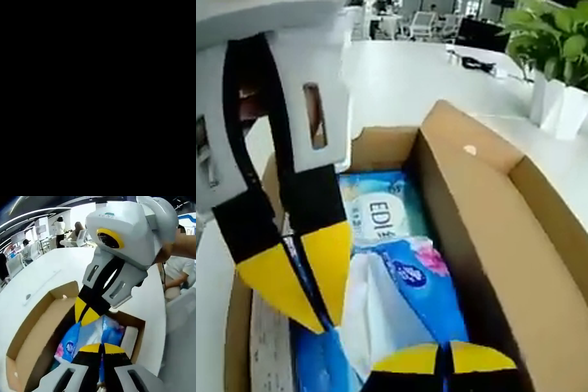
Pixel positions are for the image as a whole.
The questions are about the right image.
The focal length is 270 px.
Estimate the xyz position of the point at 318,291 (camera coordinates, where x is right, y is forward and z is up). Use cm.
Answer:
(-3.3, 10.8, -3.9)

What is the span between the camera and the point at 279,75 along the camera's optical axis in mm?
91

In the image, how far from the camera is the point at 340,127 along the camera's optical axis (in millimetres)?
105

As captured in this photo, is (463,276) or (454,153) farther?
(454,153)

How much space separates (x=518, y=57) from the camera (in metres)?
0.561

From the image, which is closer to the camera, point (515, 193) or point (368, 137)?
point (368, 137)

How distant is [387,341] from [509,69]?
50.16 inches

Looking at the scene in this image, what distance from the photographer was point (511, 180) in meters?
0.343

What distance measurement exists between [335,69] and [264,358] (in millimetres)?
156

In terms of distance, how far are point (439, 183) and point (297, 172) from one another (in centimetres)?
15.2

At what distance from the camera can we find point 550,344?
0.128 m

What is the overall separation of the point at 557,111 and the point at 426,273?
546mm

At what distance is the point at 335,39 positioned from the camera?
0.097 m

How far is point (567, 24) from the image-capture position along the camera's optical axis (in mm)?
388

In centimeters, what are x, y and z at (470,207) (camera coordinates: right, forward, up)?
(6.3, 21.2, -0.9)

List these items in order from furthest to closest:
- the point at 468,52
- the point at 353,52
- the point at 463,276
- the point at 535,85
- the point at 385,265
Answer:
1. the point at 468,52
2. the point at 353,52
3. the point at 535,85
4. the point at 463,276
5. the point at 385,265

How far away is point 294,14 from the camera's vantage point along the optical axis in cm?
7.8
